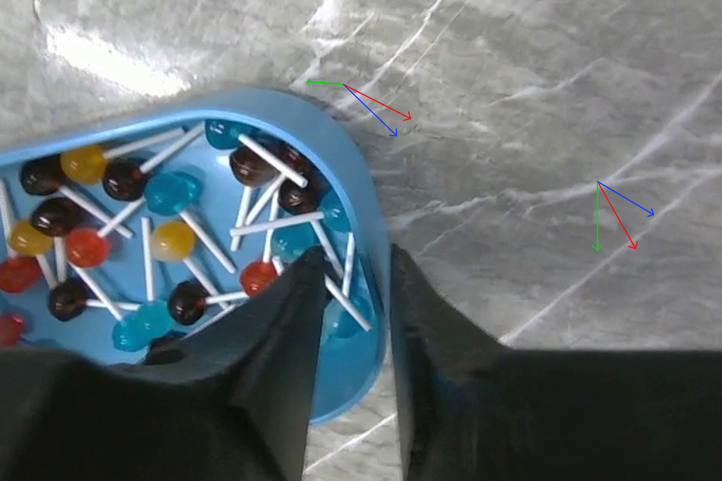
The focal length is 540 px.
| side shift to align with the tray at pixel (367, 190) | Right: 0.3 centimeters |
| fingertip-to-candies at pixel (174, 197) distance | 6.8 centimeters |
